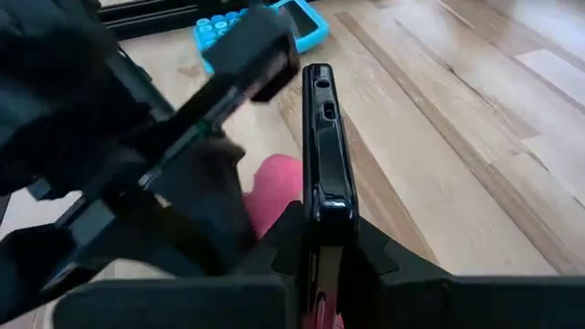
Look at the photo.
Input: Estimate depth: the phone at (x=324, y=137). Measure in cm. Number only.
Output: 7.8
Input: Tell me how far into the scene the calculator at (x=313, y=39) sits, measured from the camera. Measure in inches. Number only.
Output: 13.3
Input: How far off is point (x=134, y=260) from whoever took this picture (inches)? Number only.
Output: 5.1
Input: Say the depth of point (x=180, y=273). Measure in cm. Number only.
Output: 13.2
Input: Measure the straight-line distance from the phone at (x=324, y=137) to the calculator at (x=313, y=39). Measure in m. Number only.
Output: 0.294
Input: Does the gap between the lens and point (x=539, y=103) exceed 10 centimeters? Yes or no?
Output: Yes.
